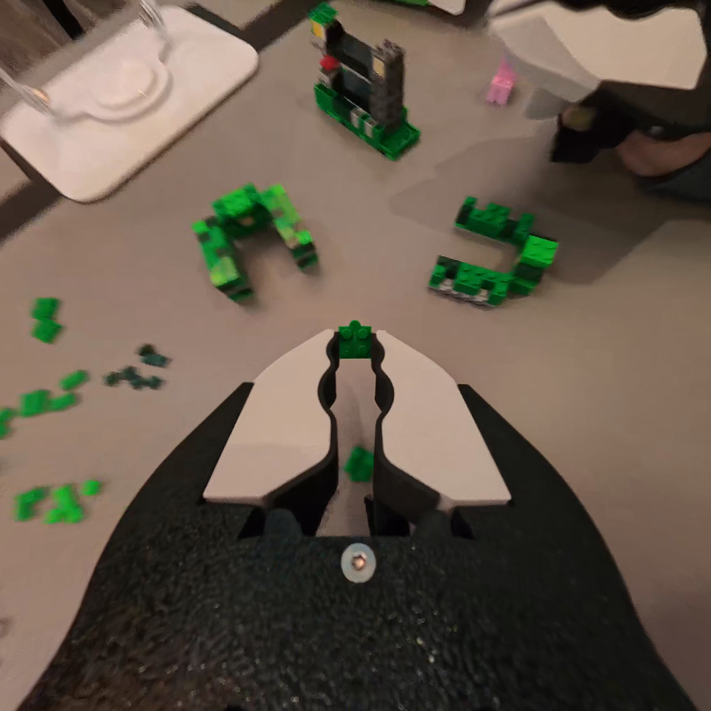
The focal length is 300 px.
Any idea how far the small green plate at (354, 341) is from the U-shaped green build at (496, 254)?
13.9 centimeters.
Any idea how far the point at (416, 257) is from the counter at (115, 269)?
23.5 centimeters.
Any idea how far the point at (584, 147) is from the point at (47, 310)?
38.2 centimeters.
